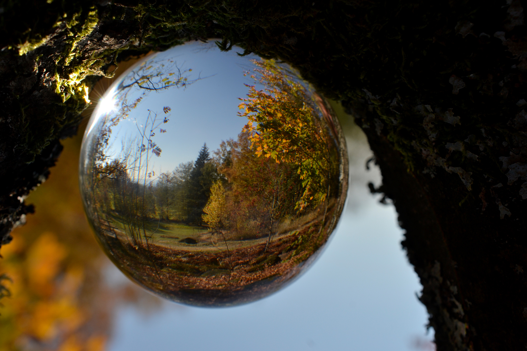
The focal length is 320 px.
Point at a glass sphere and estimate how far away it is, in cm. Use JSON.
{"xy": [212, 175], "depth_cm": 9.0}
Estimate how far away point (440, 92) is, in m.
0.08
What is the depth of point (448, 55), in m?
0.08
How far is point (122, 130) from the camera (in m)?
0.10
